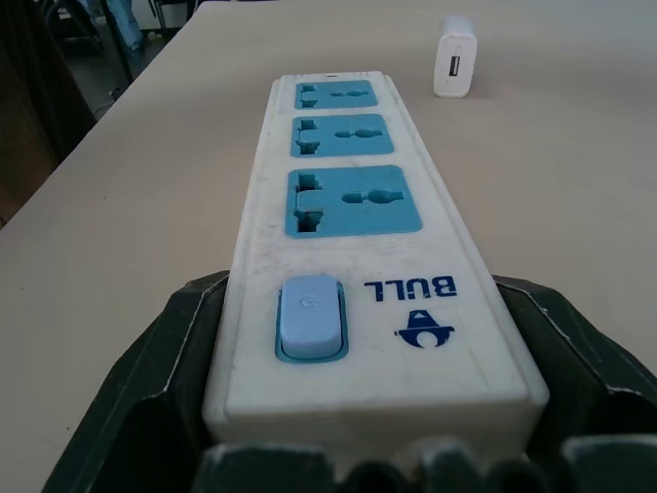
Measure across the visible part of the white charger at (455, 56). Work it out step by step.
Actual size ≈ 2.2 cm
Endpoints: (437, 54), (474, 60)
Apparent size = √((474 - 437)² + (60 - 54)²) = 37 px
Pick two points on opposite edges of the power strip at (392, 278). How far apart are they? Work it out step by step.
Actual size ≈ 5.8 cm
Endpoints: (237, 246), (503, 302)
Apparent size = √((503 - 237)² + (302 - 246)²) = 272 px
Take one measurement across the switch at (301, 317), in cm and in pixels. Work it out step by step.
Actual size ≈ 1.0 cm
Endpoints: (280, 317), (340, 317)
Apparent size = 340 - 280 = 60 px
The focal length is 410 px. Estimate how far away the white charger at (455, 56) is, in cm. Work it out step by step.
Distance from the camera = focal length × actual size / apparent size = 410 × 2.2 / 37 = 24.4 cm
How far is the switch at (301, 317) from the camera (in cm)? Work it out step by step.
Distance from the camera = focal length × actual size / apparent size = 410 × 1.0 / 60 = 6.8 cm
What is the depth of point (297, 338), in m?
0.068
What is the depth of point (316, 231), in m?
0.096
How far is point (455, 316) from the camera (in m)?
0.073
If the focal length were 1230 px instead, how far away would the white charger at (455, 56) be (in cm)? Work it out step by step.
Distance from the camera = focal length × actual size / apparent size = 1230 × 2.2 / 37 = 73.1 cm
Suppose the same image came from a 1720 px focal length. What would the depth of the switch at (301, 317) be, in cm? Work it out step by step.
Distance from the camera = focal length × actual size / apparent size = 1720 × 1.0 / 60 = 28.7 cm
